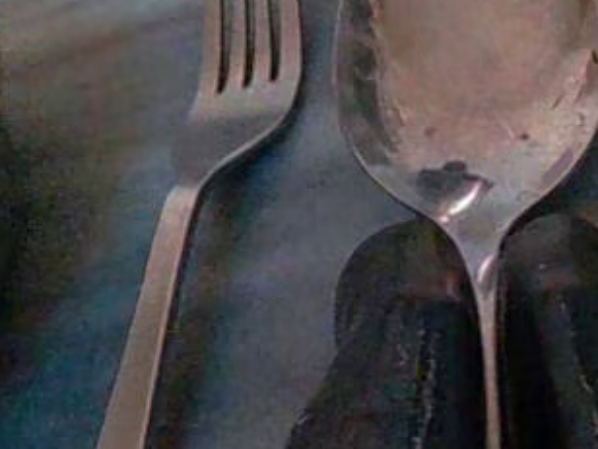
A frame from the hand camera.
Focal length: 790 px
Tell me the distance from the camera to the point at x=55, y=422.
A: 125 mm
B: 251 mm
C: 356 mm
D: 177 mm
A: 125 mm
So how much further back is the spoon seen at x=476, y=26 than the point at x=546, y=308, then?
A: 46 mm
B: 21 mm
C: 99 mm
D: 10 mm
A: 46 mm
How far into the scene is the point at x=33, y=267, counting from the camera?
A: 149 mm
B: 305 mm
A: 149 mm
For this image, determine the depth of the point at x=90, y=236.
A: 245 mm
B: 146 mm
C: 88 mm
D: 410 mm
B: 146 mm
When you look at this picture and think about how far things are from the camera, which would you say is nearer, the point at x=404, y=331 or the point at x=171, y=24?
A: the point at x=171, y=24
B: the point at x=404, y=331
B: the point at x=404, y=331
Estimate depth: the point at x=278, y=187.
A: 79 mm
B: 131 mm
C: 48 mm
B: 131 mm
Based on this photo, what's the distance between the spoon seen at x=476, y=26 and the point at x=55, y=422?
A: 55 mm
B: 90 mm
C: 147 mm
B: 90 mm
